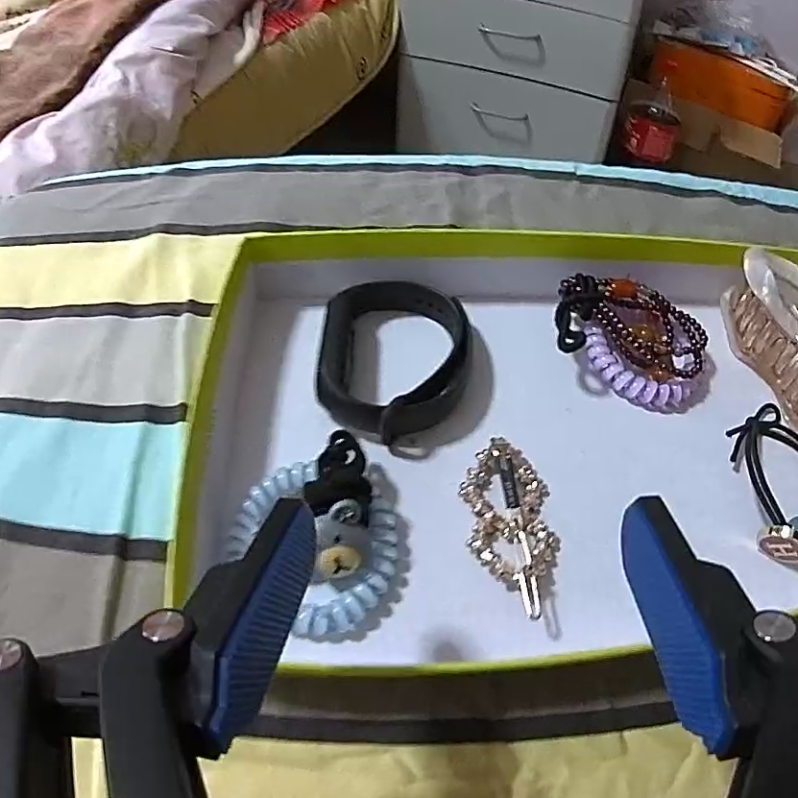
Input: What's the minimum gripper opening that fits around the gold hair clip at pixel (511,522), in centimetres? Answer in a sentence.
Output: Measured across, the gold hair clip at pixel (511,522) comes to 2.6 cm.
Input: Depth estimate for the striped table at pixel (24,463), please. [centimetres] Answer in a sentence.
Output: From the lens, the striped table at pixel (24,463) is about 17.3 cm away.
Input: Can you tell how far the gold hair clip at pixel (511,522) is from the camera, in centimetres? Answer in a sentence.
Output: In this image, the depth of the gold hair clip at pixel (511,522) is roughly 18.0 cm.
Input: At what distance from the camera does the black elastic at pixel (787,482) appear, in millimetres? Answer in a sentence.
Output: Along the camera's viewing axis, the black elastic at pixel (787,482) is 199 mm out.
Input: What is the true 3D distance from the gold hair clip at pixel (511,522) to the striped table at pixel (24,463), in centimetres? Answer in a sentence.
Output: From the gold hair clip at pixel (511,522) to the striped table at pixel (24,463) it is 17.9 cm.
